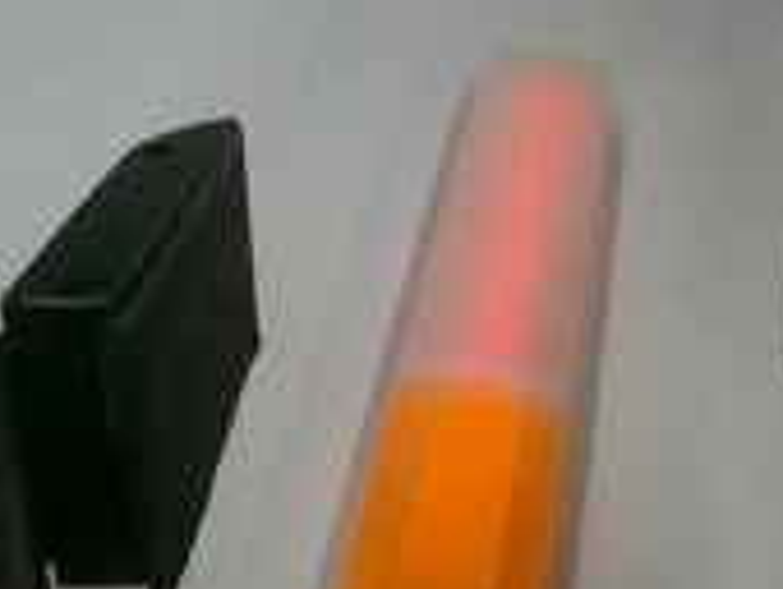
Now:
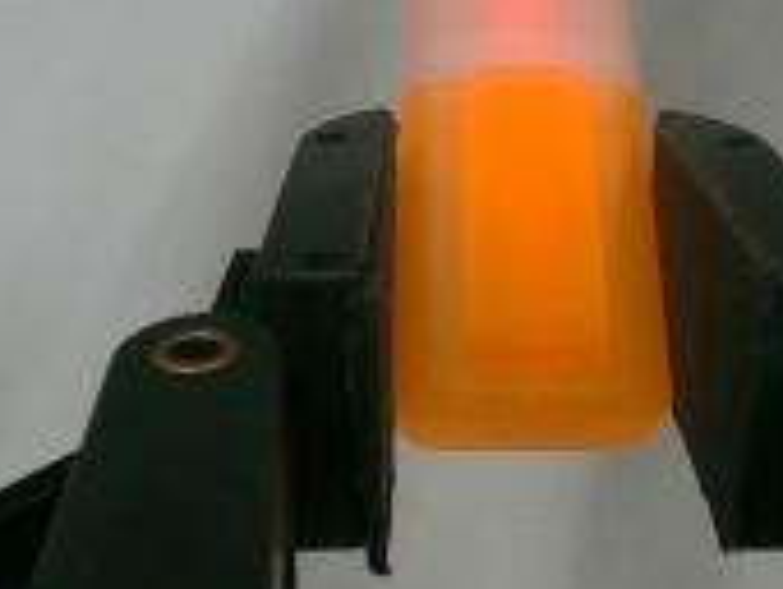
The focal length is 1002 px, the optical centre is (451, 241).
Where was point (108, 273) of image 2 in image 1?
hidden
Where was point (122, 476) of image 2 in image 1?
on the gripper
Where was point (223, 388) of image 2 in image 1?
on the gripper
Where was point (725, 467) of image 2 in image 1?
on the gripper
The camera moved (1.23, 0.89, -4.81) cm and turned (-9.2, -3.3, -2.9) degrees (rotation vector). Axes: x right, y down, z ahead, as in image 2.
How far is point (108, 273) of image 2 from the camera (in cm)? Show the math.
Match in image 1: hidden, so can't triangulate
Depth ≈ 19.5 cm
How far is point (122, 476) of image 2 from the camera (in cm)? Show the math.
Match in image 1: it moves with the camera, so can't triangulate
Depth ≈ 6.0 cm
